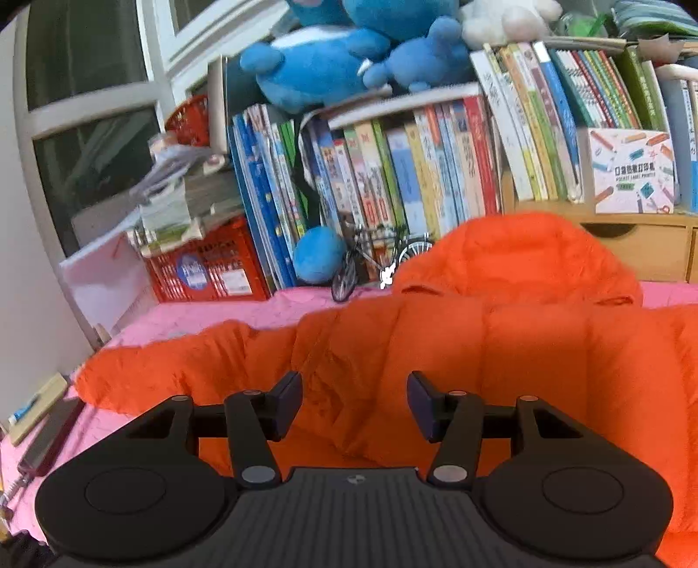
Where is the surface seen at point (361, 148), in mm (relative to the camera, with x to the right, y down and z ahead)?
(7, -198, 393)

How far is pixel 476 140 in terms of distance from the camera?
0.308 m

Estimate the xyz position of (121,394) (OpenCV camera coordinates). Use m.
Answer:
(-0.291, 0.114, 0.318)

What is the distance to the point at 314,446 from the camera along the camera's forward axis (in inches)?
7.62

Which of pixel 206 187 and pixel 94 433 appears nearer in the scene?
pixel 94 433

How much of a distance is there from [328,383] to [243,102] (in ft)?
1.388

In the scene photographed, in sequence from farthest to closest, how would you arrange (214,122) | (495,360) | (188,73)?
(188,73) > (214,122) > (495,360)

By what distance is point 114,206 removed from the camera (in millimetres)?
585

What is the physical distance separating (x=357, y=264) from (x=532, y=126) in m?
0.297

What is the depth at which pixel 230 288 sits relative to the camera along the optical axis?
0.544 meters

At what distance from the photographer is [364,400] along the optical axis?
20.3cm

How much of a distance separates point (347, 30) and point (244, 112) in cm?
18.1

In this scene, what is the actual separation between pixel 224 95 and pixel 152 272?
438mm

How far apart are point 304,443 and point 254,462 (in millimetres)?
150

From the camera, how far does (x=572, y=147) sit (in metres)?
0.306

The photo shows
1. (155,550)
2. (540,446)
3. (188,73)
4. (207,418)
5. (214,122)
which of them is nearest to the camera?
(155,550)

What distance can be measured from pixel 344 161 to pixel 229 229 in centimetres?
20.4

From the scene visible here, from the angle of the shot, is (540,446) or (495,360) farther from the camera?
(495,360)

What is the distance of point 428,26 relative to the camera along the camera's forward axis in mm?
287

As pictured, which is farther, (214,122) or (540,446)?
(214,122)

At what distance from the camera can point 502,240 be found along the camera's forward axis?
1.055 ft

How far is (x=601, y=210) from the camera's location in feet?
0.894

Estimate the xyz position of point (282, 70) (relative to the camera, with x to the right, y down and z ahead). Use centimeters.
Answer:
(-9.7, -30.4, 34.4)
